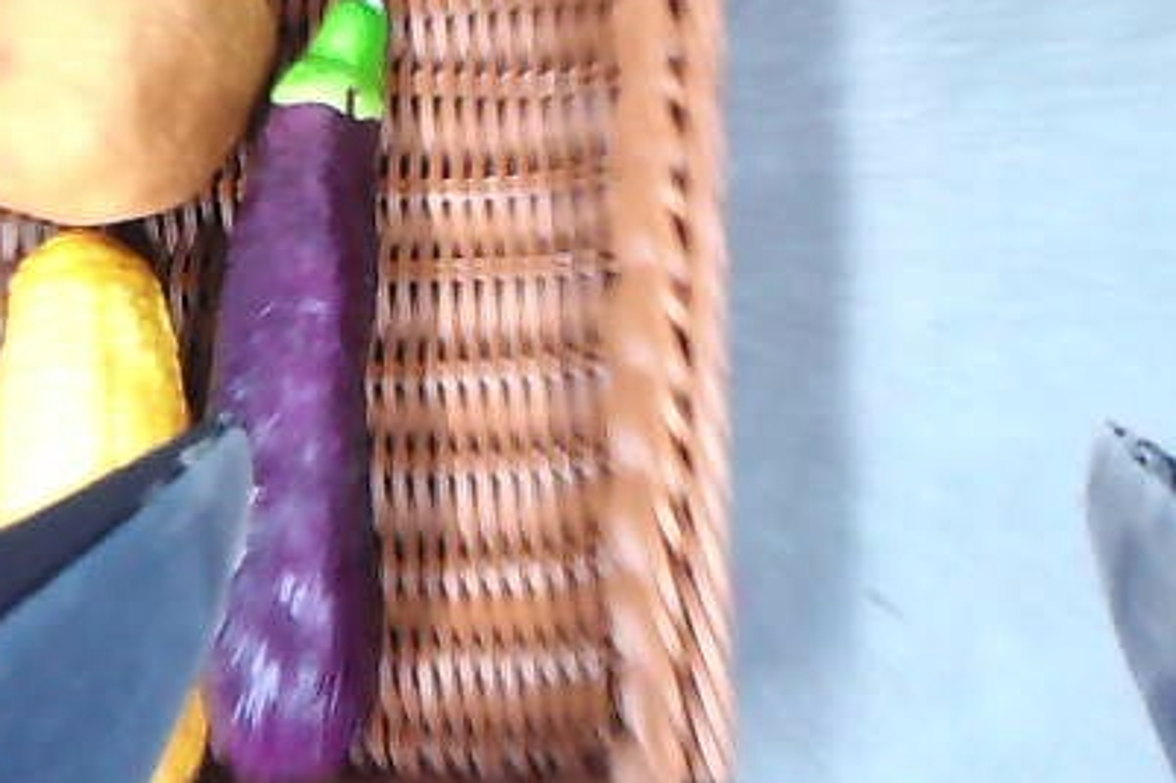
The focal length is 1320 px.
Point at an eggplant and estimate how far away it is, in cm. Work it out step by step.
Location: (306, 406)
Edges: (212, 386), (368, 389)
Size in pixels = sqrt((368 - 212)^2 + (389 - 386)^2) = 156 px
Physical size: about 3.1 cm
Depth = focal length * physical size / size in pixels = 1320 * 3.1 / 156 = 26.2 cm
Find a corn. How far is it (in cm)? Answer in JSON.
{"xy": [77, 382], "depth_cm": 27.3}
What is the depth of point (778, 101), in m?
0.304
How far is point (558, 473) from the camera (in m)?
0.306
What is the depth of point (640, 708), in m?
0.248
